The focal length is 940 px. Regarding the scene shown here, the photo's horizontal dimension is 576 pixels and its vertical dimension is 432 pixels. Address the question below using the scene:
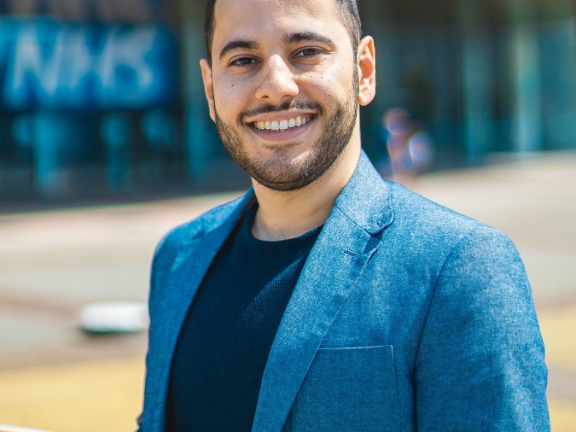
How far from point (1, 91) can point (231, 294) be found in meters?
21.6

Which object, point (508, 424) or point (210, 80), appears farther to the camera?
point (210, 80)

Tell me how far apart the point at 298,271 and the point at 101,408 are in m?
4.16

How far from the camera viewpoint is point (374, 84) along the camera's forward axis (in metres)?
2.14

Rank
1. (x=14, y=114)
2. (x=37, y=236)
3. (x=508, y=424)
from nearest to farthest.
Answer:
(x=508, y=424) → (x=37, y=236) → (x=14, y=114)

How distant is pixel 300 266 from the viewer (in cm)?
194

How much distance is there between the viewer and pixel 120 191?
2464 cm

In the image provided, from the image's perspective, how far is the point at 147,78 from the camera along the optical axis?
78.8ft

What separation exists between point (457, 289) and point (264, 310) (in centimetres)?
44

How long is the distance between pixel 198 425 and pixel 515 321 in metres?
0.71

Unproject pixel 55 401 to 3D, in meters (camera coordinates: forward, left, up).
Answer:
(5.98, 1.50, -1.20)

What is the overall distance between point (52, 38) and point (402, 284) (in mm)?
21842

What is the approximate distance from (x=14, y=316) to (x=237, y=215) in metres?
7.21

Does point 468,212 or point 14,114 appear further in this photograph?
point 14,114

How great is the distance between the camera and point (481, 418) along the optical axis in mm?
1625

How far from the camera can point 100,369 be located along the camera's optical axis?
268 inches

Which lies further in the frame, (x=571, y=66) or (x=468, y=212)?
(x=571, y=66)

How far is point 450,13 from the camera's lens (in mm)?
31164

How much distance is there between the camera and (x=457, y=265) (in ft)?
5.53

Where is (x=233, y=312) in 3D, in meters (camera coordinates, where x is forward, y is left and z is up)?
(1.97, 0.11, -0.20)

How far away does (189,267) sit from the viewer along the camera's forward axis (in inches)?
84.9

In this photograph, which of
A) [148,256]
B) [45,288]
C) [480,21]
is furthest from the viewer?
[480,21]

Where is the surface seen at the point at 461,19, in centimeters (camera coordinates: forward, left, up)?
(3285, -595, 675)
